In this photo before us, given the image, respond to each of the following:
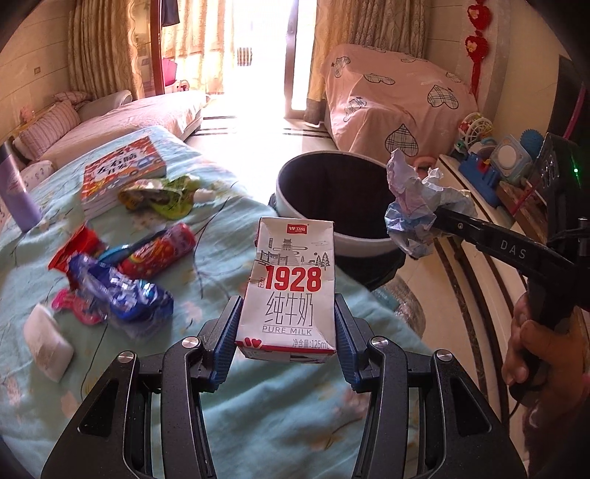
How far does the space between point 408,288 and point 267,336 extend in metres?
0.534

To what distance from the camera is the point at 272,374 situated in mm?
154

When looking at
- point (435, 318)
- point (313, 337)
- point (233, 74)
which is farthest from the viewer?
point (233, 74)

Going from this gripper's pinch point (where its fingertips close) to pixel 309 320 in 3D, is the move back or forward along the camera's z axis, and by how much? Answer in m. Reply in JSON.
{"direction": "back", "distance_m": 0.028}

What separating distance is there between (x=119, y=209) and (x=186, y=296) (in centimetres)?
20.3

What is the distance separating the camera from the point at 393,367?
60 millimetres

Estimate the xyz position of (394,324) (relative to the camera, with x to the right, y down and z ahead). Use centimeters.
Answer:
(9.6, 7.2, 17.3)

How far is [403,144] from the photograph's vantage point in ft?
3.397

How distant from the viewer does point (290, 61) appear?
1618 mm

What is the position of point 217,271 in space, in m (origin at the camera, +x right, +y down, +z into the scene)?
(-0.066, 0.029, 0.219)

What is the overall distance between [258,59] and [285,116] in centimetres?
148.2

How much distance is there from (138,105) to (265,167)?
3.993 feet

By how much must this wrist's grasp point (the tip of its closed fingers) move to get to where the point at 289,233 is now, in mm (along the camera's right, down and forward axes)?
(4, -40, 10)

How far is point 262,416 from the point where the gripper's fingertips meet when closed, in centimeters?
9.5

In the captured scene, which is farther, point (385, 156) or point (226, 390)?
point (385, 156)

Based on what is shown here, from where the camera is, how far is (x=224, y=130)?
1.779m

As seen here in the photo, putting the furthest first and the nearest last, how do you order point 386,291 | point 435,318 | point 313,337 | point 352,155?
1. point 435,318
2. point 386,291
3. point 352,155
4. point 313,337

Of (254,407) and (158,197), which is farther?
(158,197)

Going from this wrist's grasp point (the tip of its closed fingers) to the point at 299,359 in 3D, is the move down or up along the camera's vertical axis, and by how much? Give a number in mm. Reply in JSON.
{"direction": "down", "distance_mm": 23}

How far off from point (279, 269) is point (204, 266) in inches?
4.99

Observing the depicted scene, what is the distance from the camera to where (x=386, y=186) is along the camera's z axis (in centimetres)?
33.5

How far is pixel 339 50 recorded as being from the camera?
1.269 metres

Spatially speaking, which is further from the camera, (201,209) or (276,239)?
(201,209)

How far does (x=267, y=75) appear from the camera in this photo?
2.635 meters

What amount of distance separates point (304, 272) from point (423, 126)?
1.274m

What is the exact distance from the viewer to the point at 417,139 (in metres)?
0.997

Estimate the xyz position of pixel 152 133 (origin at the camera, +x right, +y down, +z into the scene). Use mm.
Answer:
(-349, -287, 481)
